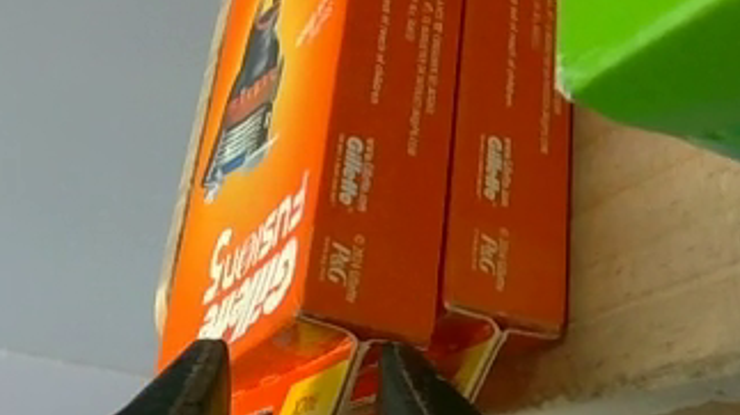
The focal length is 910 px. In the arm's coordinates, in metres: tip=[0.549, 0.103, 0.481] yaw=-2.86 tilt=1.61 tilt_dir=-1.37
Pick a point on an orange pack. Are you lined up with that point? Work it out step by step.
Orange pack: at (312, 209)
Where the gripper would land if lowered vertically: (297, 344)
Offset right in the picture ~ 0.015 m
Offset up in the picture ~ 0.016 m
Picture right, in the arm's axes = (cos(yaw), sin(yaw)) = (cos(-2.86), sin(-2.86)) = (-0.961, -0.278)
Picture up, in the arm's axes = (-sin(yaw), cos(yaw)) = (0.278, -0.961)
Move = offset right * picture right + offset up * picture up = 0.015 * (-0.961, -0.278) + 0.016 * (0.278, -0.961) = (-0.010, -0.020) m
Goal = tip + move = (0.549, 0.103) + (-0.010, -0.020) = (0.539, 0.083) m
Distance to move = sqrt((-0.010)**2 + (-0.020)**2) = 0.022 m
Lined up (within 0.02 m)? 0.022 >= 0.02, so no
